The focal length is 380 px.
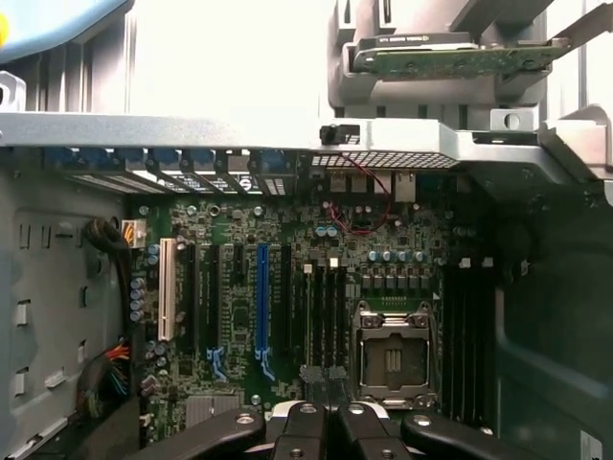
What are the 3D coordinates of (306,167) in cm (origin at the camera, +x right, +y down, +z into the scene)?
(0.0, -5.4, 30.5)

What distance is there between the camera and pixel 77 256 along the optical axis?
0.860 ft

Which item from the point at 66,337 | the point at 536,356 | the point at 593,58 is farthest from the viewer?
the point at 593,58

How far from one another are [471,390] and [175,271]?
0.928 feet

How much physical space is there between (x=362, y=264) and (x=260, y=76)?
19.8cm

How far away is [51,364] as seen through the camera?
23.4 centimetres

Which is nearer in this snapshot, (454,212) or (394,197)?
(394,197)

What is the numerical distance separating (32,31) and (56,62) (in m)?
0.042

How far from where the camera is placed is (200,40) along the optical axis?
0.351 metres

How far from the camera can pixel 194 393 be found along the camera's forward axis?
32.9cm

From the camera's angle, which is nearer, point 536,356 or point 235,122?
point 235,122

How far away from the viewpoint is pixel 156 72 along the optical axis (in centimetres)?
34.9

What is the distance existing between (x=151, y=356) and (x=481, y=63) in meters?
0.365

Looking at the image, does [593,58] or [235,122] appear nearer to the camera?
[235,122]

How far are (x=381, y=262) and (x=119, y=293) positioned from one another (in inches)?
9.10

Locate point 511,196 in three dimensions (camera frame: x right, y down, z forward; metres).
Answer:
(0.149, -0.027, 0.270)

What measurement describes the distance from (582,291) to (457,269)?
106 millimetres

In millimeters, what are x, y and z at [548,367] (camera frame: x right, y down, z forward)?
(175, 96, 269)

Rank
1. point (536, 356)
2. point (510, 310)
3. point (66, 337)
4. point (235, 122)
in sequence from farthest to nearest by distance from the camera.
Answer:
point (510, 310)
point (536, 356)
point (66, 337)
point (235, 122)

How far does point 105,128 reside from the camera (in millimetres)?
183

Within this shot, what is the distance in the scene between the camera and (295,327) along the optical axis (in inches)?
13.11

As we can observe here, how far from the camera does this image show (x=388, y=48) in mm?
279

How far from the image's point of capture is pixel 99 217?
0.289 meters
